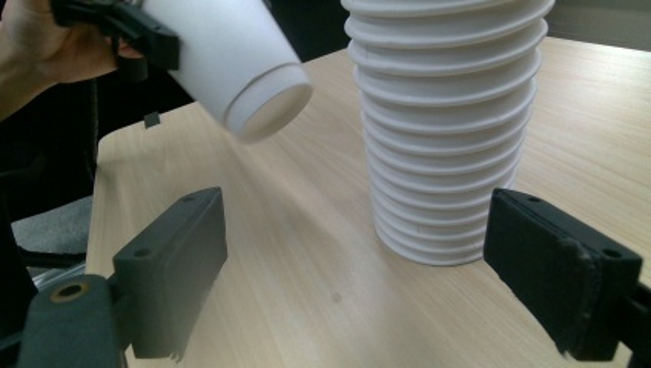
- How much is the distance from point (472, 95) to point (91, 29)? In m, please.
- roughly 0.285 m
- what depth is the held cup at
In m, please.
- roughly 0.185 m
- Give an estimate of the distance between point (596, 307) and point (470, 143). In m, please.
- roughly 0.101 m
